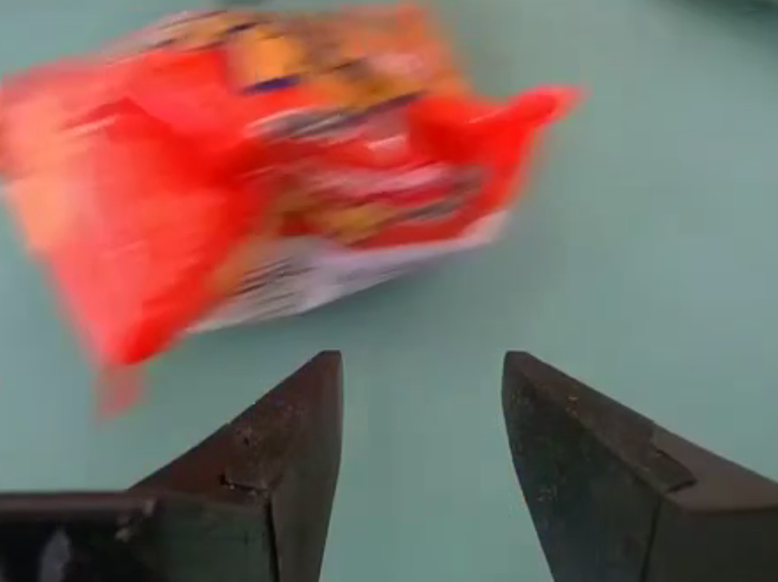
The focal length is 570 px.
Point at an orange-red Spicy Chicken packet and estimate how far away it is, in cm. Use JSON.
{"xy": [249, 162], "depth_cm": 10.9}
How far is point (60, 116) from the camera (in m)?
0.119
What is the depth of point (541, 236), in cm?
20.2
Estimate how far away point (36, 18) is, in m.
0.188
